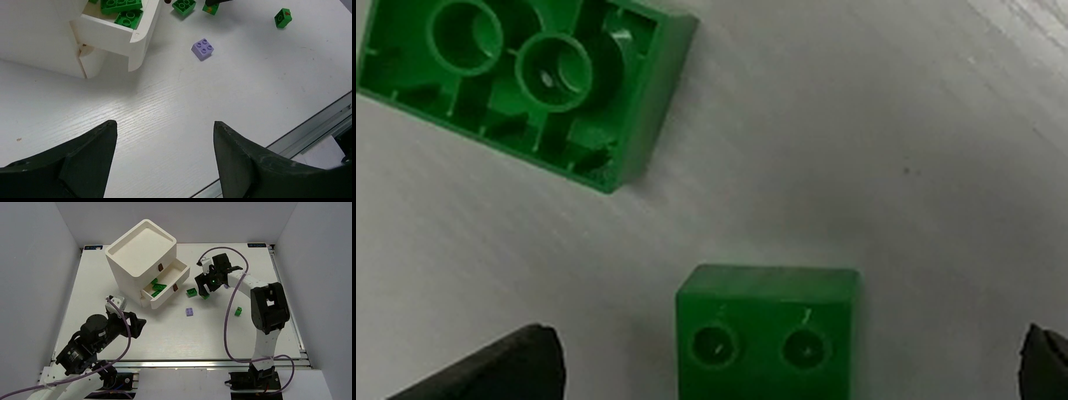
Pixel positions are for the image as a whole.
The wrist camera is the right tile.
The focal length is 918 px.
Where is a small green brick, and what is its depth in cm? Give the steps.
Location: (765, 363)
Opposite edges: (678, 357), (853, 367)
Size in the image = √((853 − 678)² + (367 − 357)²) = 175 px
Physical size ≈ 3.1 cm
Distance = focal length × physical size / size in the image = 918 × 3.1 / 175 = 16.3 cm
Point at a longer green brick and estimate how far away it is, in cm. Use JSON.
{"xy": [522, 73], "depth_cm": 15.1}
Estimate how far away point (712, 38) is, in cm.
16.9
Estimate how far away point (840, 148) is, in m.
0.172
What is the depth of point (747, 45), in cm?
16.8
